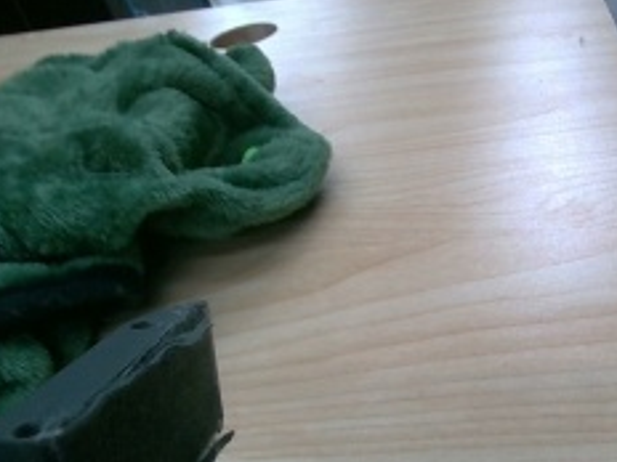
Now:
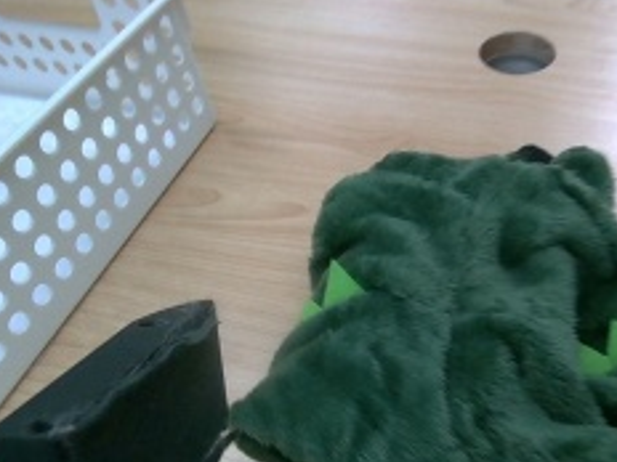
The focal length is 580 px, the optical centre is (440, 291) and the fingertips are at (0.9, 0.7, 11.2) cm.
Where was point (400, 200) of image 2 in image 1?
[28, 84]
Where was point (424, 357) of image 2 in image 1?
out of view
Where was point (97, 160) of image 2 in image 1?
out of view
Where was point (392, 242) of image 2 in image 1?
[6, 107]
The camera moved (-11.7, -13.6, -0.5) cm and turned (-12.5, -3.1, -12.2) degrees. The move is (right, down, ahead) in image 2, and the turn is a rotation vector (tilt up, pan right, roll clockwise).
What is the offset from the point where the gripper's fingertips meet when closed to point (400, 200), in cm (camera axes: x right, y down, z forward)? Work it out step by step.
Match in image 1: (28, 84)
Lens distortion: small
Without the rotation = (28, 84) rotated by (12.5, 3.1, 12.2) degrees = (96, -153)
Disparity in y = -153 - 200 = -353 px
Pixels from centre = -153 - 291 = -444 px
Depth = (focal length * move down - pixels from centre * move ahead) / disparity = (580 * (-13.6) - (-444) * (-0.5)) / (-353) = (-7888 - 222) / (-353) = -8110 / (-353) = 23.0 cm
Right of the camera = (x - centre x) * depth / focal length = (400 - 440) * 23.0 / 580 = -1.6 cm
Down from the camera = (y - centre y) * depth / focal length = (200 - 291) * 23.0 / 580 = -3.6 cm
From the fingertips = (right, down, depth) - fingertips = (-1.6, -3.6, 23.0) - (0.9, 0.7, 11.2) = (-2.5, -4.3, 11.8) cm
Would closing now pinch that exact spot? no
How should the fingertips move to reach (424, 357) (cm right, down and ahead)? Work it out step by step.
Match in image 1: out of view, so can't triangulate
Depth by eye ≈ 18.7 cm
Right of the camera = (x - centre x) * depth / focal length = (424 - 440) * 18.7 / 580 = -0.5 cm
Down from the camera = (y - centre y) * depth / focal length = (357 - 291) * 18.7 / 580 = 2.1 cm
From the fingertips = (right, down, depth) - fingertips = (-0.5, 2.1, 18.7) - (0.9, 0.7, 11.2) = (-1.4, 1.4, 7.5) cm
Would closing now pinch that exact spot? no
